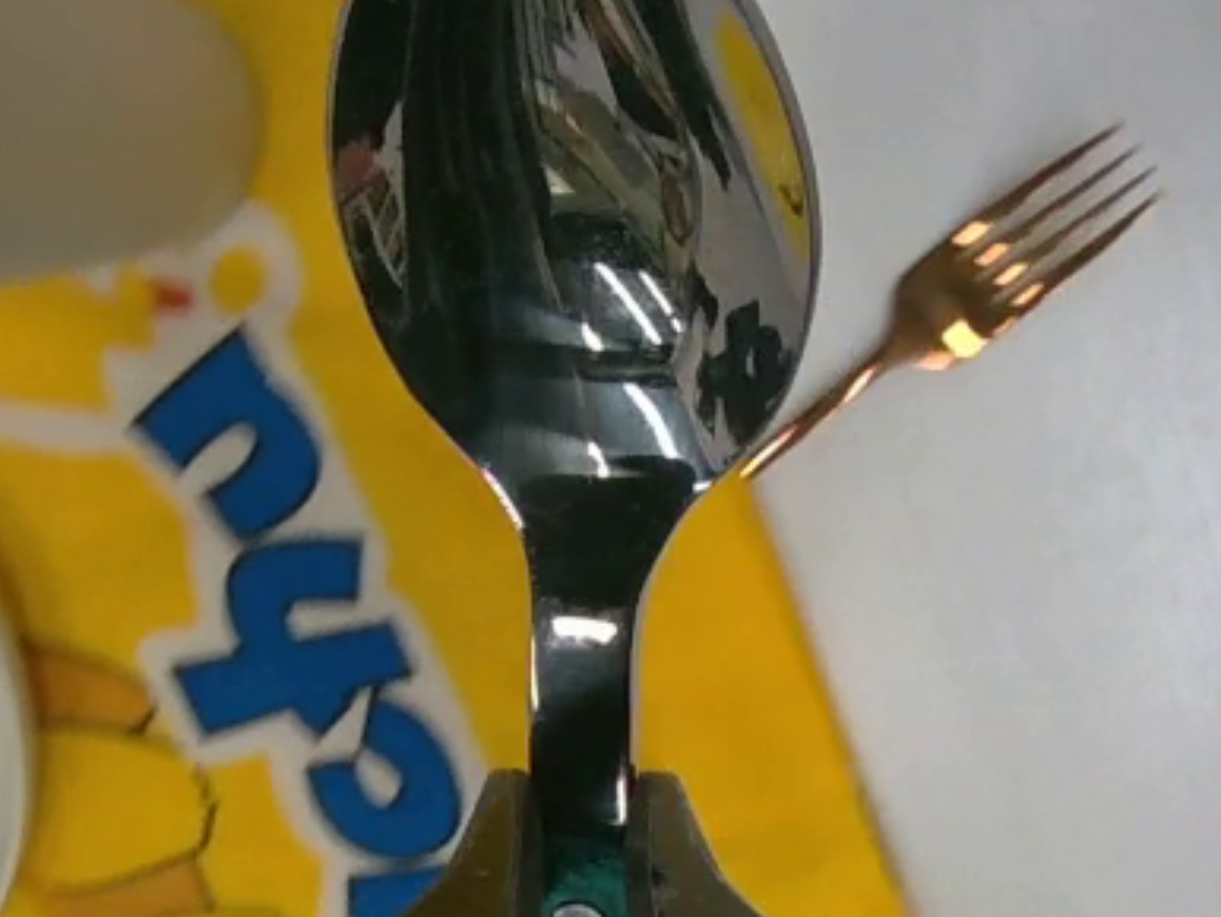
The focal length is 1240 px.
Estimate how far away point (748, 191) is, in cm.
11.4
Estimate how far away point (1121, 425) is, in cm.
26.9
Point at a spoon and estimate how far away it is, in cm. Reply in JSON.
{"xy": [567, 134], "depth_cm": 11.0}
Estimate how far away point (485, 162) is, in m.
0.111
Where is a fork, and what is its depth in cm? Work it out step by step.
Location: (982, 279)
Edges: (742, 476), (1136, 154)
Span in pixels = √((1136 - 742)² + (476 - 154)²) = 509 px
Physical span ≈ 10.6 cm
Depth = focal length × physical span / span in pixels = 1240 × 10.6 / 509 = 25.8 cm
